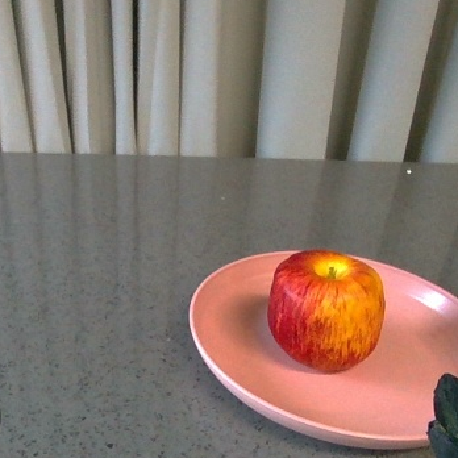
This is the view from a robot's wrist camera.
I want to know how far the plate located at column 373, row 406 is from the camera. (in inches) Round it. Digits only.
12
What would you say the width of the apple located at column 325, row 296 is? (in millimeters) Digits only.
67
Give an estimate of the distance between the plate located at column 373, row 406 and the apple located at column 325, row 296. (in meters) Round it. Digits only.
0.07
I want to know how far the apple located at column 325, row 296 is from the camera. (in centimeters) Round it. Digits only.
30
